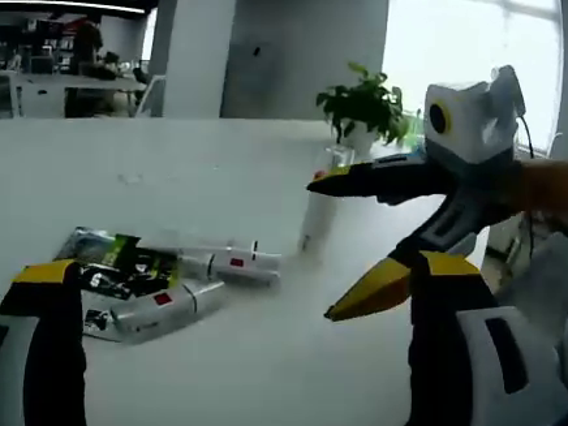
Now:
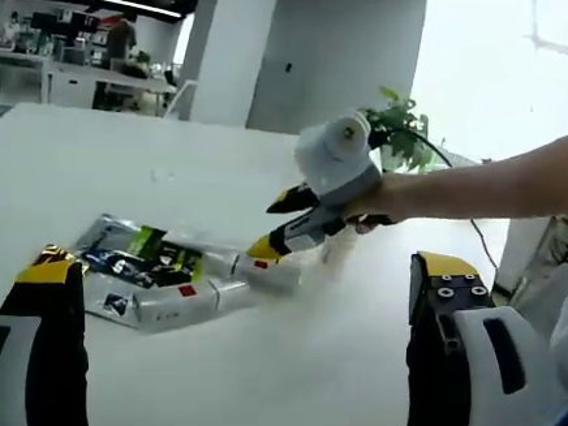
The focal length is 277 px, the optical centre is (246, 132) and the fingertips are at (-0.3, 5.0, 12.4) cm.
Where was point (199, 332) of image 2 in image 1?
[180, 338]
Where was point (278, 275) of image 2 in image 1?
[255, 271]
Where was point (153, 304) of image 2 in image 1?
[130, 316]
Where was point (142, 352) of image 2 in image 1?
[127, 365]
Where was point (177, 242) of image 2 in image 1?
[152, 248]
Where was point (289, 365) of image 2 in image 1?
[275, 364]
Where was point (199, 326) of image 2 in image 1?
[179, 332]
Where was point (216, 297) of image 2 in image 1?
[193, 302]
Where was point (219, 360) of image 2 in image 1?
[203, 365]
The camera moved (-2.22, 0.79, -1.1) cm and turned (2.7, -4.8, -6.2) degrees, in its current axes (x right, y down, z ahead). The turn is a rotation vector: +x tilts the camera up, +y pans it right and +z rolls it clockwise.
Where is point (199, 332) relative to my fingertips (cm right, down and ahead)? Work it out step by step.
In image 1: (180, 338)
Lens distortion: too large to triangulate
Estimated depth ≈ 21.3 cm
Right of the camera ≈ -4.5 cm
Down from the camera ≈ 19.2 cm
From the fingertips = (right, down, depth) − fingertips = (-4.5, 19.2, 21.3) − (-0.3, 5.0, 12.4) = (-4.2, 14.2, 8.9) cm
If I closed now, would that point be between the fingertips? no
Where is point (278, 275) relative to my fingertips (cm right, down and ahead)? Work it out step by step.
In image 1: (255, 271)
Lens distortion: too large to triangulate
Estimated depth ≈ 29.4 cm
Right of the camera ≈ 3.8 cm
Down from the camera ≈ 16.9 cm
From the fingertips = (right, down, depth) − fingertips = (3.8, 16.9, 29.4) − (-0.3, 5.0, 12.4) = (4.1, 11.9, 17.0) cm
If I closed now, would that point be between the fingertips? no
